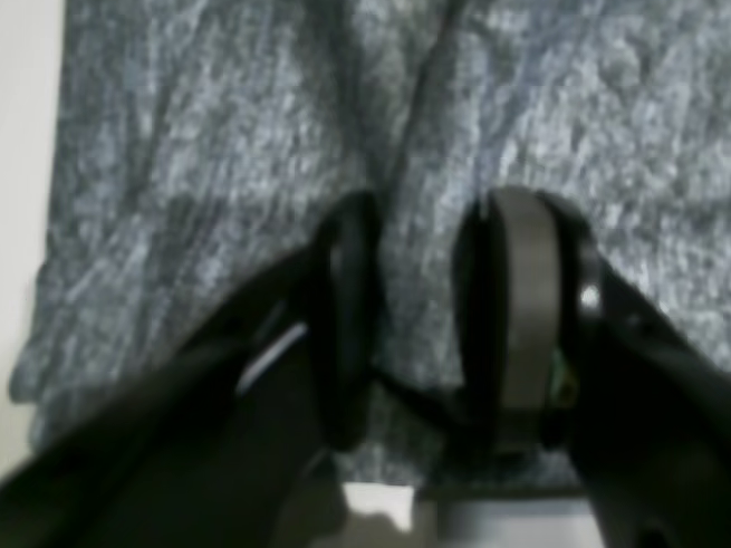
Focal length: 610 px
Taking pixel (540,304) as the closer one, how much farther is pixel (252,131)? Tell me briefly.

4.8 cm more distance.

Taking pixel (538,317) as the closer one, how much farther is pixel (325,170)? Tell me briefly.

4.4 cm more distance.

does pixel (111,191) exceed 6 cm in distance from the camera

yes

Is it more than 30 cm from the camera to pixel (369,527)?

no

depth of pixel (375,545)
Tell me briefly.

It's roughly 11.4 cm from the lens.

Length of the straight line joining pixel (369,527) and pixel (540,304)? Tell me briefly.

Roughly 5.9 cm.

